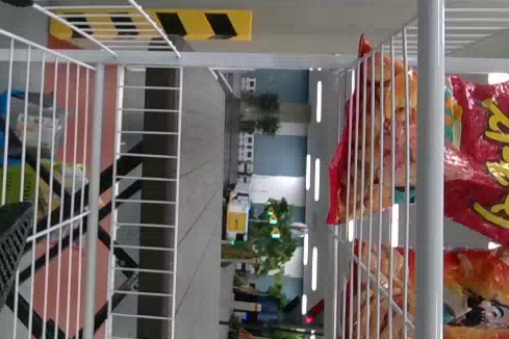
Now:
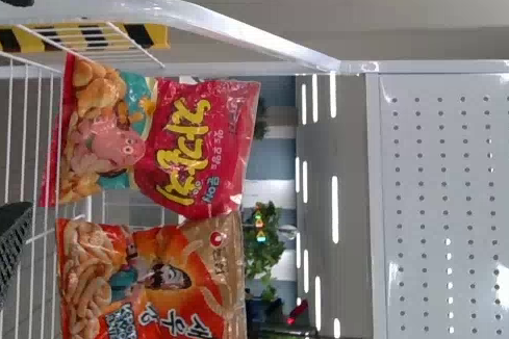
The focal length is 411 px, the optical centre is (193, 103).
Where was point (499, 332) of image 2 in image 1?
out of view
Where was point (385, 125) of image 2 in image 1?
hidden
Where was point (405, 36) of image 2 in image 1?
hidden
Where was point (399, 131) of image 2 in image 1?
hidden
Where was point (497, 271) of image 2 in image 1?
out of view
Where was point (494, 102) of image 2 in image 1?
out of view
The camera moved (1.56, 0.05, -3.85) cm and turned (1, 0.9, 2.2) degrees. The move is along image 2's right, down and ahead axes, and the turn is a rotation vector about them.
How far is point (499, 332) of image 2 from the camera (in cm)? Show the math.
Match in image 1: out of view, so can't triangulate
Depth ~ 44.8 cm
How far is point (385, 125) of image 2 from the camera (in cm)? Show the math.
Match in image 1: hidden, so can't triangulate
Depth ~ 47.1 cm
